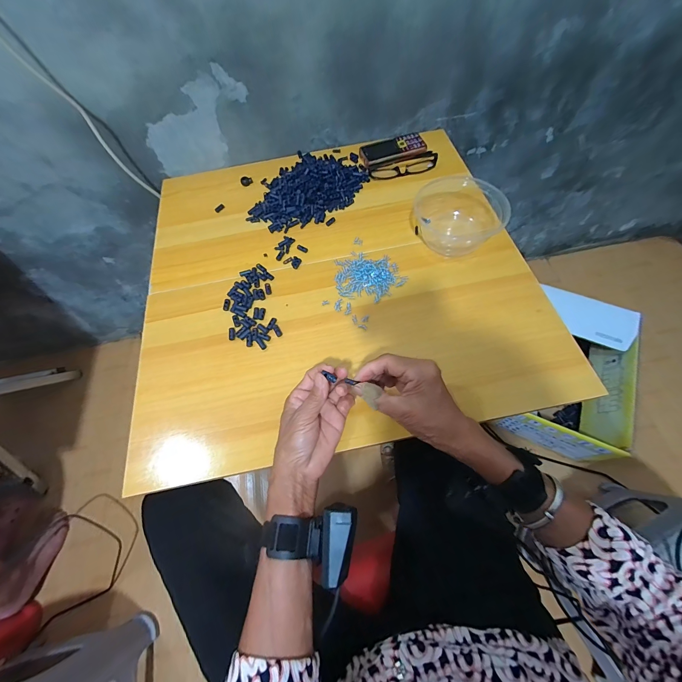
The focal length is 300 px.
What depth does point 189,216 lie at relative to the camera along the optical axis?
1.849ft

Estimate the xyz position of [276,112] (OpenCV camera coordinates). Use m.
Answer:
(-0.121, -0.432, 0.566)

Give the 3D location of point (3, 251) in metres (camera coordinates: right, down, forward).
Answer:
(-0.777, -0.207, 0.689)

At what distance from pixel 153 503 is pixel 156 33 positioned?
0.674 m

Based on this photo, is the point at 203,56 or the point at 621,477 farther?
the point at 621,477

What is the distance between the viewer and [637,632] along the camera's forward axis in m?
0.255

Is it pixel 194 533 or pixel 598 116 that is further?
pixel 598 116

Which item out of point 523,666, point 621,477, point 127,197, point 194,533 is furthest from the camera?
point 621,477

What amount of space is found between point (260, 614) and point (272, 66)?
2.468ft

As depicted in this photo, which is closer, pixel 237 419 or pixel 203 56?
pixel 237 419

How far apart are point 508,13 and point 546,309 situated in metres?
0.507

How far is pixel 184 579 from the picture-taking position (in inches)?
14.85

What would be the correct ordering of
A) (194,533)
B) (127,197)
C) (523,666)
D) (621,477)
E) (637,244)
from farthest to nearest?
(637,244) > (621,477) > (127,197) > (194,533) > (523,666)

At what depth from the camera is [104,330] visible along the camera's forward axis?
0.998 m

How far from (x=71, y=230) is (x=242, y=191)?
16.51 inches

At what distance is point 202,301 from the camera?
46.7 cm

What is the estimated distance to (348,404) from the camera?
1.107 feet

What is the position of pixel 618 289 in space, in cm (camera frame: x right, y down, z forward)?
(91.9, -16.9, 99.4)

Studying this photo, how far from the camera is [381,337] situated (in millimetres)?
423

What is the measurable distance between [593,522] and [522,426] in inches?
20.26

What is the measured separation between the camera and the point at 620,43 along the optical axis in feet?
1.847

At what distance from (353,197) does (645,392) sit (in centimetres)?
97.0

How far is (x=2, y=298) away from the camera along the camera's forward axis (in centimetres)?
87.9
